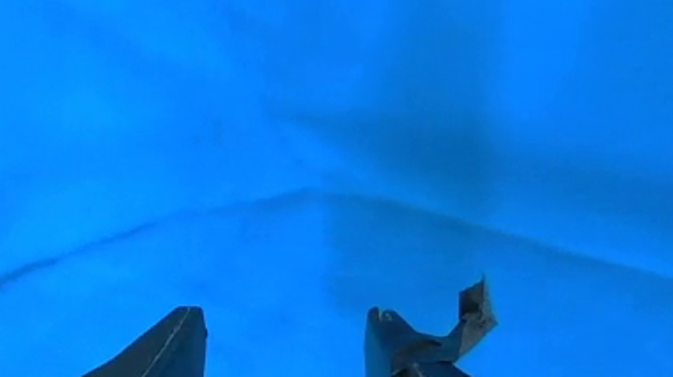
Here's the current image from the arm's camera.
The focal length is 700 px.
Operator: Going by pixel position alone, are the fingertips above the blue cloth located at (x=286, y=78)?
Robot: no
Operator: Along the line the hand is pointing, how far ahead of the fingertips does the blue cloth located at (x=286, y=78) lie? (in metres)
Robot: about 0.100 metres
